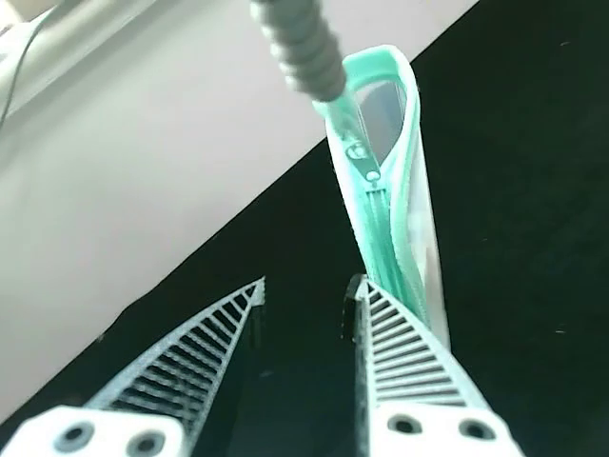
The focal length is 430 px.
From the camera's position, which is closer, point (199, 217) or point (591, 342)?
point (591, 342)

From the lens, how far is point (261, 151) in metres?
0.426

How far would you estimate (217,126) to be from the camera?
389 millimetres

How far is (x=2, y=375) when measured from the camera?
0.387 meters

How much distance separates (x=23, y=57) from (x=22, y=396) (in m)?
0.308

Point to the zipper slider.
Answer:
(365, 168)

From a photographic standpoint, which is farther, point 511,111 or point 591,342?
point 511,111

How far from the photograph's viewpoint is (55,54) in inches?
11.49

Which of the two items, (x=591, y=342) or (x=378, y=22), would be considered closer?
(x=591, y=342)

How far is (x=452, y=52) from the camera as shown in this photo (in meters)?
0.505

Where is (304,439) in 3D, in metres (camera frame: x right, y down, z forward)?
(0.000, 0.170, 0.347)

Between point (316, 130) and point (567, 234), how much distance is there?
248 millimetres

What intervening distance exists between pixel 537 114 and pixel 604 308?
0.202 meters

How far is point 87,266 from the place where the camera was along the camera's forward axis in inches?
15.01

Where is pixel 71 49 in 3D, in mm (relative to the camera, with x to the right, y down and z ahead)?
(-159, -123, 295)

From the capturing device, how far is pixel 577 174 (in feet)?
1.210

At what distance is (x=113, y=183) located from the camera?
1.183 feet

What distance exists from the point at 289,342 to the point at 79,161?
23.3 centimetres
